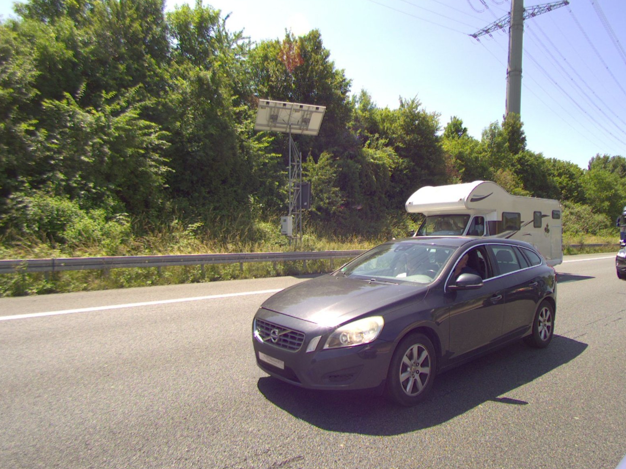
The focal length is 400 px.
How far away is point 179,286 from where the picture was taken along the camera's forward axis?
11.1m

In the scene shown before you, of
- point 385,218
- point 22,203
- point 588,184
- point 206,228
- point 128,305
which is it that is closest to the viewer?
point 128,305

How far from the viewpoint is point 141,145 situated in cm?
1671

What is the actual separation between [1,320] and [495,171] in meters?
41.0

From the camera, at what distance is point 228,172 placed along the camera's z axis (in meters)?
19.5

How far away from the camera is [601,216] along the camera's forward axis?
4885 cm

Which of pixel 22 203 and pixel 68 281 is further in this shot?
pixel 22 203

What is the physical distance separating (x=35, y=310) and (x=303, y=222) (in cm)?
1319

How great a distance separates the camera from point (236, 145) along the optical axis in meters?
19.8

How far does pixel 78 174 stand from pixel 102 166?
2.60 feet

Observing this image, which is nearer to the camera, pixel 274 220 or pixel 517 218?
pixel 517 218

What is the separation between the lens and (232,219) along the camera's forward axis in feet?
60.5

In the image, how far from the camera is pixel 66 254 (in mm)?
11748

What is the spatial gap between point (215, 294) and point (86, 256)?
435cm

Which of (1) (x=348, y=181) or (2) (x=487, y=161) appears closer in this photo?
(1) (x=348, y=181)

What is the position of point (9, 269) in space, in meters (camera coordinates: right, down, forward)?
(-7.15, 0.79, 9.94)

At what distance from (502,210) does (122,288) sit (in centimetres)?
1121

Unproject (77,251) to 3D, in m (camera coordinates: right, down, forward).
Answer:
(-6.70, 0.46, 11.88)

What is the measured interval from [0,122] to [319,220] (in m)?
13.3

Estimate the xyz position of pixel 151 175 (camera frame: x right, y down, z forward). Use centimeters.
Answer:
(-618, -220, 1582)

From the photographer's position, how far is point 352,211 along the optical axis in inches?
905

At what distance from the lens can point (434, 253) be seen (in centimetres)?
513

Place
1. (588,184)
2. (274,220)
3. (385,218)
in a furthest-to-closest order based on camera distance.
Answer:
(588,184) > (385,218) > (274,220)
